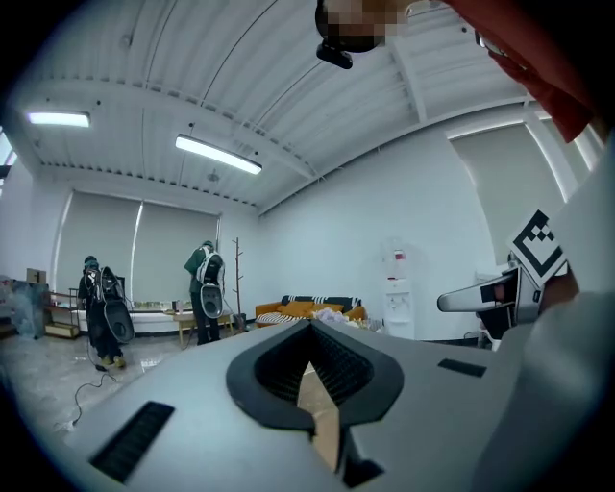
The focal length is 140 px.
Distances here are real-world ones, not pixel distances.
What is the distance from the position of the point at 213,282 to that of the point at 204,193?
2.147 m

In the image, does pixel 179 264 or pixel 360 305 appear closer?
pixel 360 305

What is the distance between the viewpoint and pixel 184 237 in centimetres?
243.4

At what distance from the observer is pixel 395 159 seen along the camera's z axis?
164.2 cm

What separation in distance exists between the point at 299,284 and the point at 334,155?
238.9 centimetres

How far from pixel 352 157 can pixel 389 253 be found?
1.512 m

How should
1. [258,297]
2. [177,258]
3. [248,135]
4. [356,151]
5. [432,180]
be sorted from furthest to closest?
[258,297] → [177,258] → [356,151] → [248,135] → [432,180]

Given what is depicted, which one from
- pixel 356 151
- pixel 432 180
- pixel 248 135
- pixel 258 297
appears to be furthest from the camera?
pixel 258 297

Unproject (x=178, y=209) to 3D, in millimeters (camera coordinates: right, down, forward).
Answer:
(-2638, -750, 2354)

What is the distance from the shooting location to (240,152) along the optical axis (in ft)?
6.432

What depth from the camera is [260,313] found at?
2.245m

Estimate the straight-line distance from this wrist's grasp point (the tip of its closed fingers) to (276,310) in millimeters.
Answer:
2480

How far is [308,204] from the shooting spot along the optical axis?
8.865ft

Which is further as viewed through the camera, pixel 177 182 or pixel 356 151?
pixel 177 182

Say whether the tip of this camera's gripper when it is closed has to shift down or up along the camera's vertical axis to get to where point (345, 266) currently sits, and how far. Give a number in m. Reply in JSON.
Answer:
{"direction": "down", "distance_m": 0.243}

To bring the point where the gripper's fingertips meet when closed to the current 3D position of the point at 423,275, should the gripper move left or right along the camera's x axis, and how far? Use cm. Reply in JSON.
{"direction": "right", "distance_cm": 130.7}

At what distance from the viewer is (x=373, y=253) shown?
182.0 centimetres

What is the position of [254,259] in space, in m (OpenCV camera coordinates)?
(-1.262, 0.319, 3.329)

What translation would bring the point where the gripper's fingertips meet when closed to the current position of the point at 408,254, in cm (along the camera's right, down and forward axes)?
(108.6, 2.9, 127.2)

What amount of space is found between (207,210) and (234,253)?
3.688ft

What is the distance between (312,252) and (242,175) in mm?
2118

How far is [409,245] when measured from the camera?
1507 mm

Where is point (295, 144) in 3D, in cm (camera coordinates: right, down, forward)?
(-18.3, -158.7, 198.6)

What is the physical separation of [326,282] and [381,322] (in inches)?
43.81

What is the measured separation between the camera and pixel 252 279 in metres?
3.216

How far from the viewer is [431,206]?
4.423 ft
